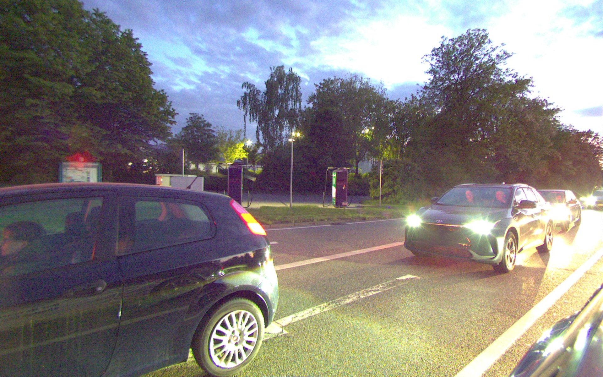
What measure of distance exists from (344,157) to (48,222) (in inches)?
1536

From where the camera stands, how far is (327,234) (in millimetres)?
9550

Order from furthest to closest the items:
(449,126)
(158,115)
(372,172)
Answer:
1. (449,126)
2. (372,172)
3. (158,115)

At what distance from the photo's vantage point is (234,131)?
2778 inches

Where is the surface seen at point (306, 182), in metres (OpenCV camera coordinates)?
(1.05, -0.28, 35.63)

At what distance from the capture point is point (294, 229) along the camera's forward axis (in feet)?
34.4

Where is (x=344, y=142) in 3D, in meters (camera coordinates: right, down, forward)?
(5.63, -4.84, 37.14)

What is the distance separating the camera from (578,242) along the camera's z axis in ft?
27.7

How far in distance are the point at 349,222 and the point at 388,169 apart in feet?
39.5

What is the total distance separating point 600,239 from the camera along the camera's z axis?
8.94 meters

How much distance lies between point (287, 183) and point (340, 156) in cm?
765

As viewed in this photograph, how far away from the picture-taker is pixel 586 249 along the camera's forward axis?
7575 millimetres

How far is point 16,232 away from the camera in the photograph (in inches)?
77.3

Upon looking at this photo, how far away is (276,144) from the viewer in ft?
114

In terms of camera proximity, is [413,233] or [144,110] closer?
[413,233]

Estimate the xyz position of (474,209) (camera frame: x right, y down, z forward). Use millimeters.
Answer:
(3436, 455, 6045)

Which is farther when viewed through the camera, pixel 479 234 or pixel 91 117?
pixel 91 117

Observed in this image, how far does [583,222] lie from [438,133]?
810 inches

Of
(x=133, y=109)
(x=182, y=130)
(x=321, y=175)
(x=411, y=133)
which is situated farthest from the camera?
(x=411, y=133)

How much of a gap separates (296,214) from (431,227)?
27.6ft

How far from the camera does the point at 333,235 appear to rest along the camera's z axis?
9429 mm

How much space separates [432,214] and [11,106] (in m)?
23.2

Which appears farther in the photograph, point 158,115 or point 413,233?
point 158,115
